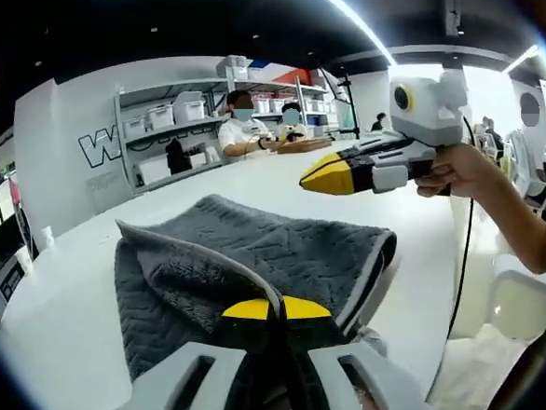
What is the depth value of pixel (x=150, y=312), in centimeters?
Estimated at 13.5 centimeters.
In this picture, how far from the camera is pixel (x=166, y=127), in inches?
Around 72.0 inches.
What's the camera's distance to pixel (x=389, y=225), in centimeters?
I'd estimate 23.3 centimeters.
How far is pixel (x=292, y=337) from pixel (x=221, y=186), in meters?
Somewhere around 0.614 meters.
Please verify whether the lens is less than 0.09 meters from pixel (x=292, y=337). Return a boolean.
true
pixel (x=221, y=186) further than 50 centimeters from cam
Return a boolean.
true
